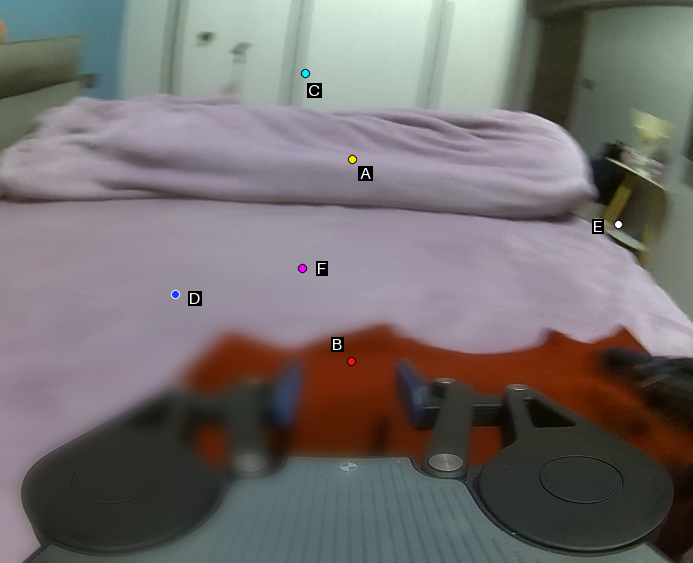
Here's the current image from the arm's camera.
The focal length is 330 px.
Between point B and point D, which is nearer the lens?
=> point B
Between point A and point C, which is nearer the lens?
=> point A
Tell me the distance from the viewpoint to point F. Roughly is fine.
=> 35 centimetres
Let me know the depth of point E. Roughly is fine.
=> 164 centimetres
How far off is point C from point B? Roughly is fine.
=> 180 centimetres
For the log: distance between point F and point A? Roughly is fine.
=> 25 centimetres
